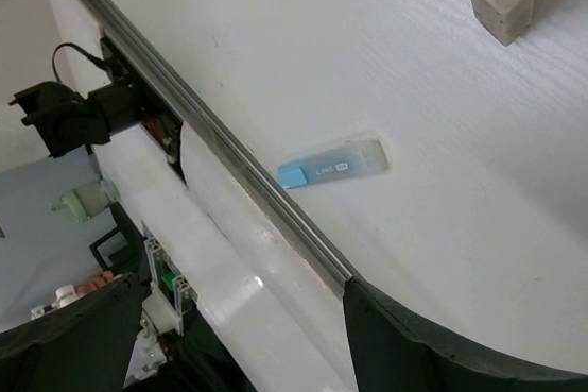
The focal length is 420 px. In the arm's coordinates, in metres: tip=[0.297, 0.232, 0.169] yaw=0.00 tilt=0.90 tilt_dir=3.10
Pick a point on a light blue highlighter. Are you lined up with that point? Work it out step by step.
Light blue highlighter: pixel (333, 164)
Spot straight below the gripper: (483, 128)
Gap right in the image ~ -0.083 m
Gap up in the image ~ -0.071 m
Image right, in the arm's axes = (cos(yaw), sin(yaw)) = (cos(0.00), sin(0.00)) = (1.000, 0.000)
Image up, in the arm's axes = (-sin(yaw), cos(yaw)) = (0.000, 1.000)
Move = gap right * image right + gap up * image up = -0.083 * (1.000, 0.000) + (-0.071) * (0.000, 1.000) = (-0.083, -0.071) m
Goal = tip + move = (0.297, 0.232) + (-0.083, -0.071) = (0.214, 0.161) m
Length of the move = sqrt((-0.083)**2 + (-0.071)**2) = 0.109 m
Lined up (within 0.02 m)? 0.109 >= 0.02, so no
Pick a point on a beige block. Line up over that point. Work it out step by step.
Beige block: pixel (506, 1)
Spot straight below the gripper: (483, 128)
Gap right in the image ~ 0.007 m
Gap up in the image ~ 0.073 m
Image right, in the arm's axes = (cos(yaw), sin(yaw)) = (cos(0.00), sin(0.00)) = (1.000, 0.000)
Image up, in the arm's axes = (-sin(yaw), cos(yaw)) = (0.000, 1.000)
Move = gap right * image right + gap up * image up = 0.007 * (1.000, 0.000) + 0.073 * (0.000, 1.000) = (0.007, 0.073) m
Goal = tip + move = (0.297, 0.232) + (0.007, 0.073) = (0.304, 0.305) m
Length of the move = sqrt(0.007**2 + 0.073**2) = 0.073 m
Lined up before moving (within 0.02 m)? 0.073 >= 0.02, so no
